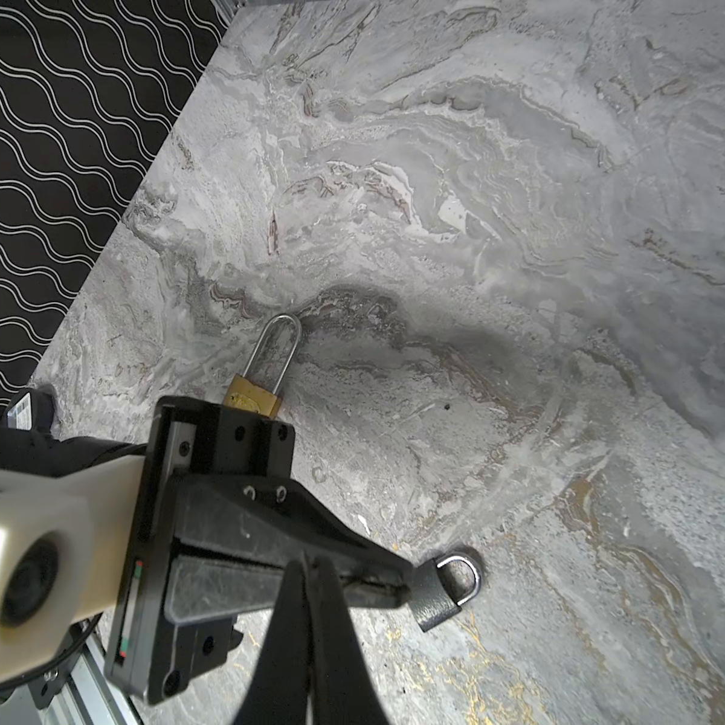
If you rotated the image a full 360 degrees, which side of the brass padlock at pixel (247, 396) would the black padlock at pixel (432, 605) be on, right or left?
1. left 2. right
2

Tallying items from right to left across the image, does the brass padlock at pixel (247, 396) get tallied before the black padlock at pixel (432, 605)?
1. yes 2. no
2

